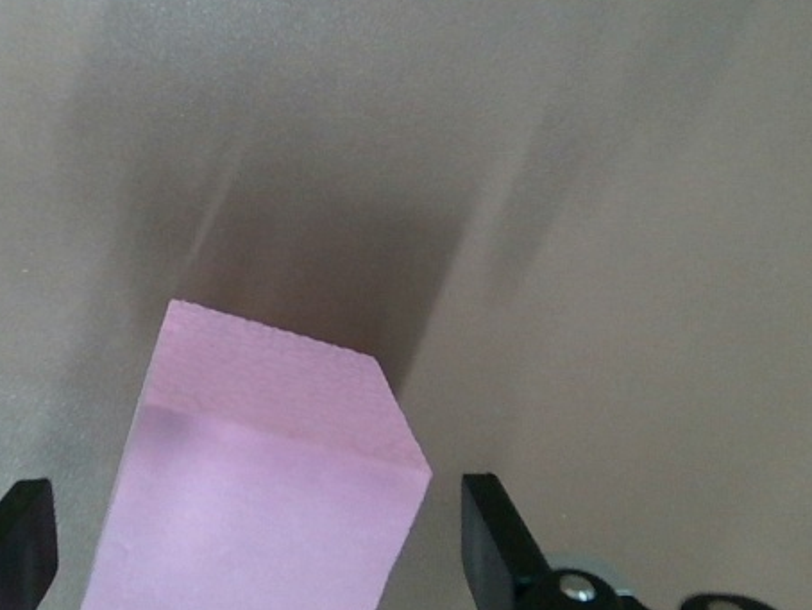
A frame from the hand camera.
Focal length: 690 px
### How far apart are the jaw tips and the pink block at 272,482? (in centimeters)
3.9 cm.

